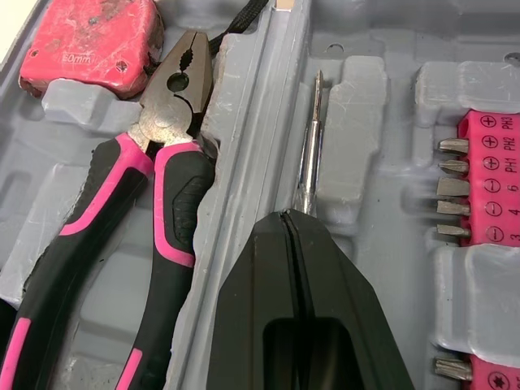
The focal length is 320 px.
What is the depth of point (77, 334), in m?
0.111
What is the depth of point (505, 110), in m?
0.105
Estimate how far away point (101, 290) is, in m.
0.114
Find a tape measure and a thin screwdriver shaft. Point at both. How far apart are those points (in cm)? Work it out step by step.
Tape measure: at (90, 41), depth: about 14.2 cm
Thin screwdriver shaft: at (309, 158), depth: about 11.3 cm
Offset in the image plane: about 11.1 cm
Depth offset = 14.2 - 11.3 = 2.9 cm
Total distance = sqrt(offset in the image plane^2 + depth offset^2) = sqrt(11.1^2 + 2.9^2) = 11.5 cm
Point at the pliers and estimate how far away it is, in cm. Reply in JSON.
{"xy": [163, 163], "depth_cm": 11.4}
